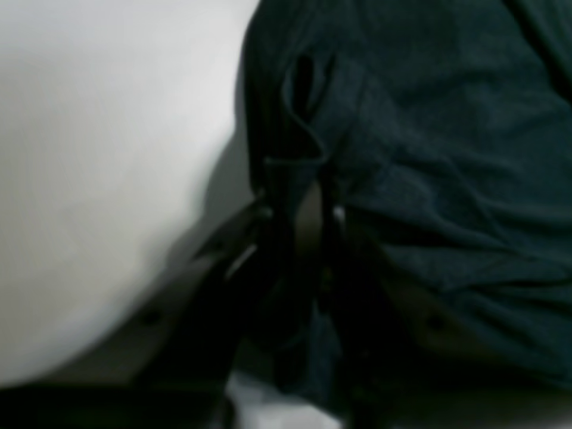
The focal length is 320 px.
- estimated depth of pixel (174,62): 11 cm
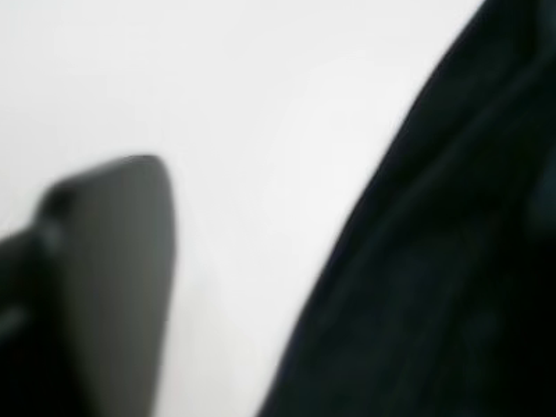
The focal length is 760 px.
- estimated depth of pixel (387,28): 15 cm
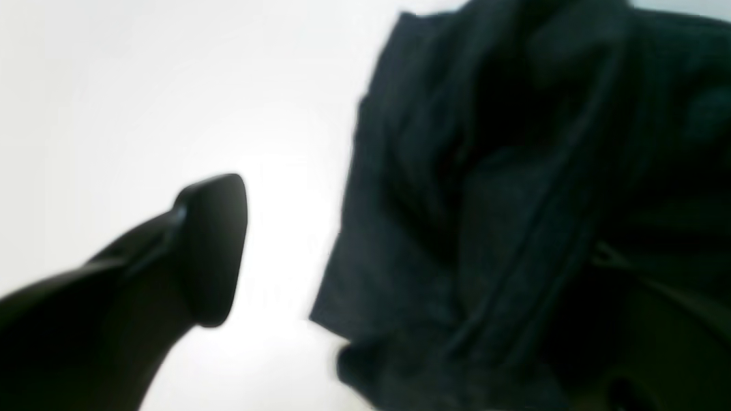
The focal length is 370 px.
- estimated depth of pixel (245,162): 19 cm
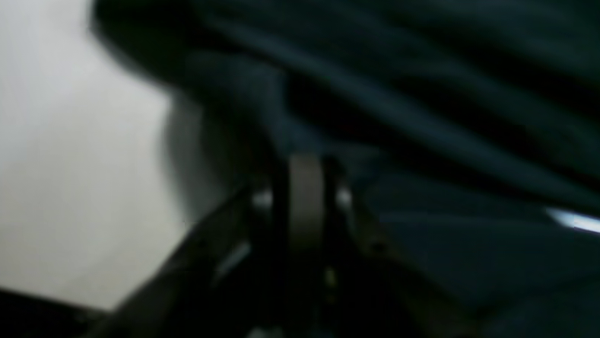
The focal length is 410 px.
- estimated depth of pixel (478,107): 16 cm
